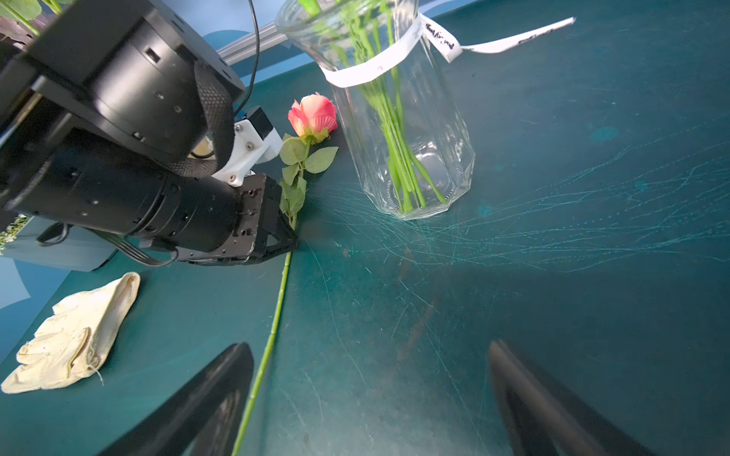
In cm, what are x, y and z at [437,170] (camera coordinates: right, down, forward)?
(6.0, -3.6, 21.3)

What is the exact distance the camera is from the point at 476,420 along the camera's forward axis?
0.167 metres

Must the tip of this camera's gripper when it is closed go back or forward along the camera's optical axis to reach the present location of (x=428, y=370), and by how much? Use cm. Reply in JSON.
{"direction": "forward", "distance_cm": 9.6}

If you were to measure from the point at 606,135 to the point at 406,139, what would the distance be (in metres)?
0.185

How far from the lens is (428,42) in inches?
6.45

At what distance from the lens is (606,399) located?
0.148 m

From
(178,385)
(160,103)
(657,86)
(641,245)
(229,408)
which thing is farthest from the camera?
(178,385)

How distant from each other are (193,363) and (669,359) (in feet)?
1.305

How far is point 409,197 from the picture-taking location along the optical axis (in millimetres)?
225

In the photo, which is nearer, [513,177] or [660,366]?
[660,366]

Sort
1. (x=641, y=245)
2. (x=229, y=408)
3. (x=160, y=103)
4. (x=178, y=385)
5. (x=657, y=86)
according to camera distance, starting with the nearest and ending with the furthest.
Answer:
(x=229, y=408)
(x=160, y=103)
(x=641, y=245)
(x=657, y=86)
(x=178, y=385)

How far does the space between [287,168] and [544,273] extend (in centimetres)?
31.5

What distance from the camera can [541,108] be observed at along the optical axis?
0.266 meters

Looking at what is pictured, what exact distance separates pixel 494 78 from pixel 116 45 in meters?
0.351

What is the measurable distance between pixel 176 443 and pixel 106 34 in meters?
0.161

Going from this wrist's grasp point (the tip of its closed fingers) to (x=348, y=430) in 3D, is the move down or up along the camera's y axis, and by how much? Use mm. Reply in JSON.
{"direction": "down", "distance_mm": 100}

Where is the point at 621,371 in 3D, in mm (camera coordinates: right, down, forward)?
(152, 86, 151)

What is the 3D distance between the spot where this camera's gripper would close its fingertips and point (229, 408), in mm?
48

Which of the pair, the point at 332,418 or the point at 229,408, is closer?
the point at 229,408

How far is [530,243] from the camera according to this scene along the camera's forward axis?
0.206m

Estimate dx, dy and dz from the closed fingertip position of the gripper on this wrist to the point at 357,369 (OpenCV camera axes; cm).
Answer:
(-0.6, 6.7, 11.7)

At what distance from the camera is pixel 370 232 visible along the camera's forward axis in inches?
10.88

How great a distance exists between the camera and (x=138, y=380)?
0.306 meters

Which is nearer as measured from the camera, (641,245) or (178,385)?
(641,245)

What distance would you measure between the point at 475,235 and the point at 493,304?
58 mm

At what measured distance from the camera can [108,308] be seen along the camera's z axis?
1.231ft

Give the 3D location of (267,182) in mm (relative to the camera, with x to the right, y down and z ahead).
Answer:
(-85, -28, 224)
